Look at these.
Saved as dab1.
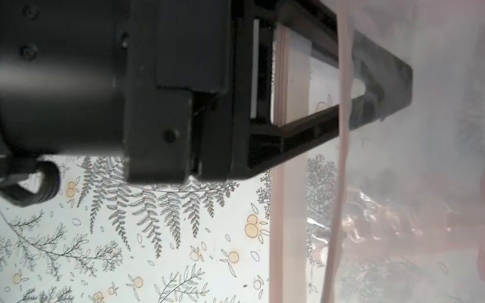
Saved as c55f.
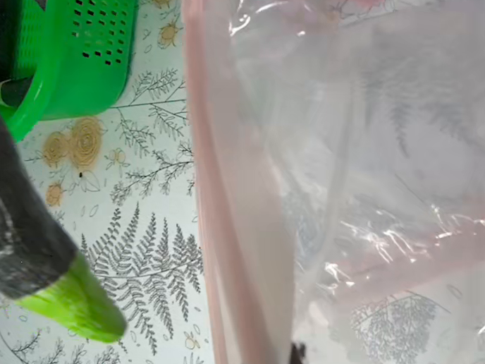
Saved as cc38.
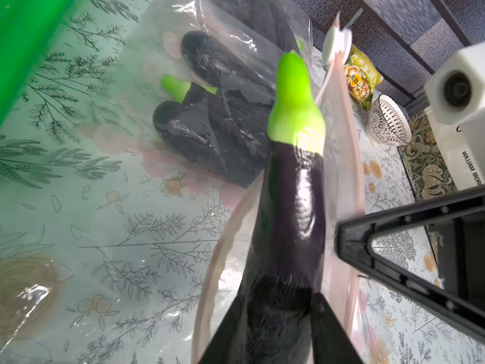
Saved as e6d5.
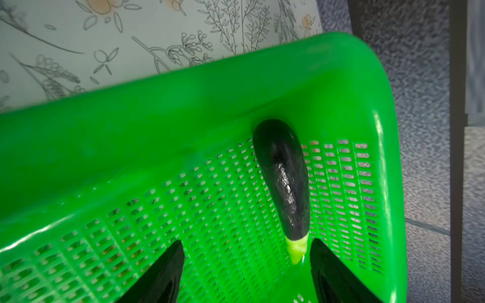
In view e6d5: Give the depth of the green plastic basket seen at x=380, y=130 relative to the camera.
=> The camera sees the green plastic basket seen at x=380, y=130 at a depth of 11 centimetres.
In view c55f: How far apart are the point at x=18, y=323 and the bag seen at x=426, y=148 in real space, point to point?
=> Taking depth into account, the point at x=18, y=323 and the bag seen at x=426, y=148 are 38 centimetres apart.
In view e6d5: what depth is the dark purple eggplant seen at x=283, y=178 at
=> The z-distance from the camera to the dark purple eggplant seen at x=283, y=178 is 14 centimetres.
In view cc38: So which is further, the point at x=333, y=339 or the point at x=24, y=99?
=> Seen from the camera, of the point at x=333, y=339 and the point at x=24, y=99 the further one is the point at x=24, y=99.
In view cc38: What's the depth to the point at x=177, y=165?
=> The estimated depth of the point at x=177, y=165 from the camera is 24 centimetres.
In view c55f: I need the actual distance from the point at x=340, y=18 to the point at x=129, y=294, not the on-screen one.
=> Taking depth into account, the point at x=340, y=18 and the point at x=129, y=294 are 25 centimetres apart.
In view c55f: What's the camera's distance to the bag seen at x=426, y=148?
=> The depth at the bag seen at x=426, y=148 is 25 centimetres.
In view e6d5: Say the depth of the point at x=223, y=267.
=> The camera is separated from the point at x=223, y=267 by 16 centimetres.
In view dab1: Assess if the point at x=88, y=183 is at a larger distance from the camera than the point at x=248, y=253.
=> yes
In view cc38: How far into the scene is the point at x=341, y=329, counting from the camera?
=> The image puts the point at x=341, y=329 at a depth of 7 centimetres.
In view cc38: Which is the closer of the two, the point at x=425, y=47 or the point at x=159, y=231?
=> Of the point at x=425, y=47 and the point at x=159, y=231, the shallower in depth is the point at x=159, y=231.
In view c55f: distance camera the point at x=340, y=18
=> The point at x=340, y=18 sits 29 centimetres from the camera.
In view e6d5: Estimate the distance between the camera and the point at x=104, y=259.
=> The camera is separated from the point at x=104, y=259 by 11 centimetres.
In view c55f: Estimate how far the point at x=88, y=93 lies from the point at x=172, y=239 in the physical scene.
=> A string stretched from the point at x=172, y=239 to the point at x=88, y=93 would measure 12 centimetres.
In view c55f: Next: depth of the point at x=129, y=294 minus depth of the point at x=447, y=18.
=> The range offset of the point at x=129, y=294 beyond the point at x=447, y=18 is 13 centimetres.
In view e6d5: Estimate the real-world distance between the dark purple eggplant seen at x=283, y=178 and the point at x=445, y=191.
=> Taking depth into account, the dark purple eggplant seen at x=283, y=178 and the point at x=445, y=191 are 25 centimetres apart.
